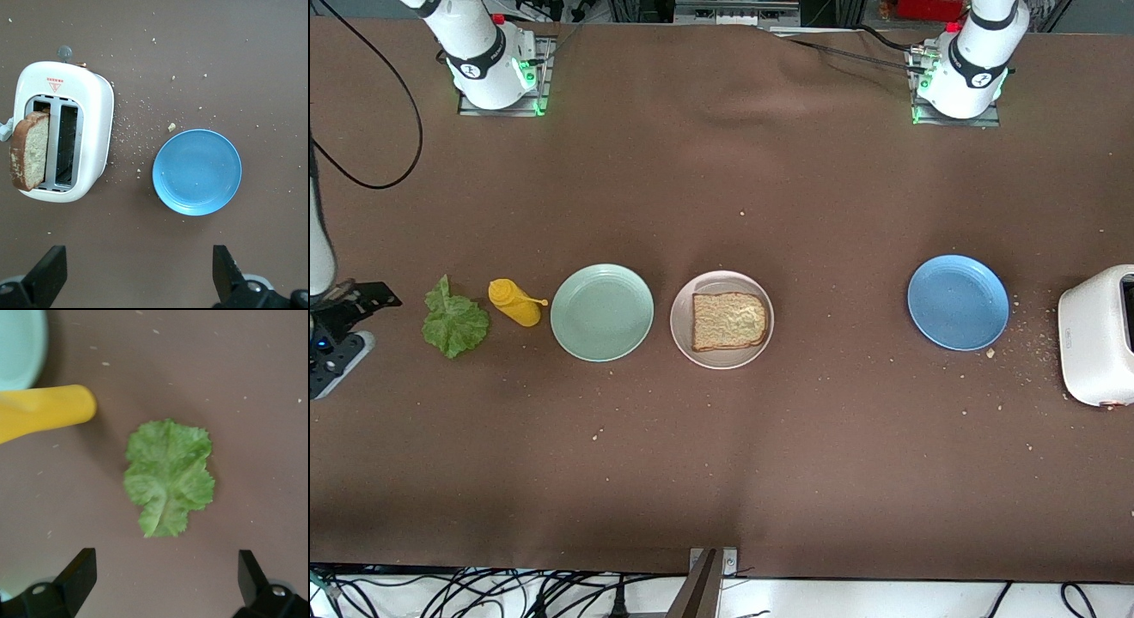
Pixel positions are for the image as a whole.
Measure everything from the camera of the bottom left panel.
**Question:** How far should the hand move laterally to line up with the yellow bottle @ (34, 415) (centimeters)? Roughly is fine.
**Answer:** Left by 13 centimeters

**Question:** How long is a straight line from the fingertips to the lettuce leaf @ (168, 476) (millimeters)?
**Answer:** ~146 millimeters

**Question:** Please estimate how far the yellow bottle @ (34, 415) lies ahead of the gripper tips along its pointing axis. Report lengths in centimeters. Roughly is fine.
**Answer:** ~8 centimeters

